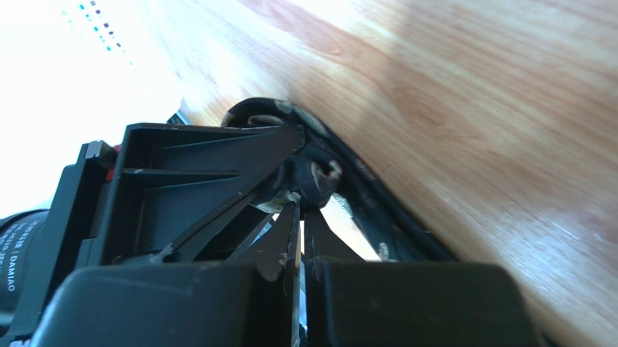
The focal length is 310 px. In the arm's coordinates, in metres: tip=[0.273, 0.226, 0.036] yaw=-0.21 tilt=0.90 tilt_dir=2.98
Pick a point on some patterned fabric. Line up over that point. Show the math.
Patterned fabric: at (325, 171)
Where the gripper would land: (333, 187)
Error right in the picture ~ -0.003 m
Error up in the picture ~ 0.012 m
Picture right, in the arm's axes = (cos(yaw), sin(yaw)) = (cos(-0.21), sin(-0.21)) = (0.978, -0.208)
Picture up, in the arm's axes = (-sin(yaw), cos(yaw)) = (0.208, 0.978)
Move = error right * picture right + error up * picture up = -0.003 * (0.978, -0.208) + 0.012 * (0.208, 0.978) = (0.000, 0.012) m
Target = tip + move = (0.273, 0.226) + (0.000, 0.012) = (0.273, 0.238) m
Length of the move = sqrt(0.000**2 + 0.012**2) = 0.012 m
Lined up before moving (within 0.02 m)? 0.012 < 0.02, so yes
